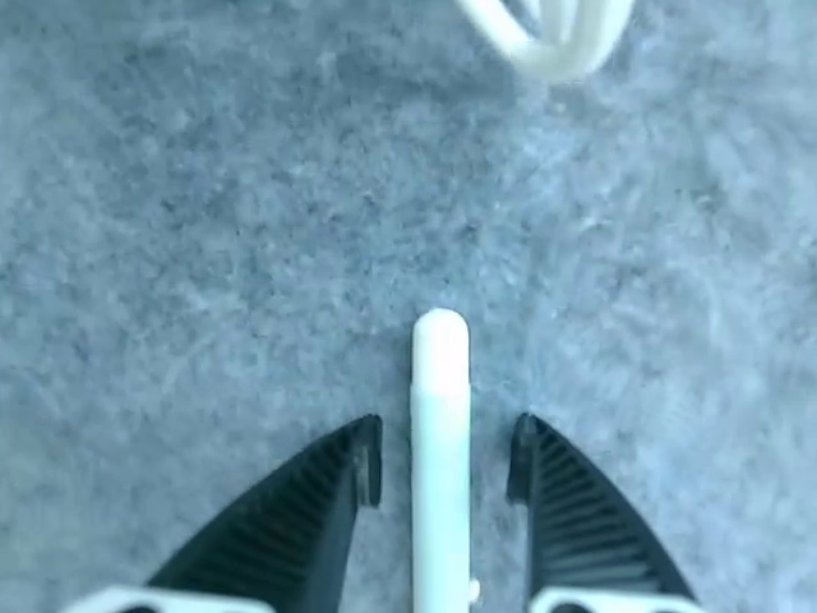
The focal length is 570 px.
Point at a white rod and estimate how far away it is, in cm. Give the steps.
Position in the image: (441, 385)
Edges: (412, 460), (469, 460)
Size in the image = 469 - 412 = 57 px
Physical size ≈ 1.2 cm
Distance = focal length * physical size / size in the image = 570 * 1.2 / 57 = 12.0 cm
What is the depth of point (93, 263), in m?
0.121
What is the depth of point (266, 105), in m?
0.114
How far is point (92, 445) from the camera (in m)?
0.129
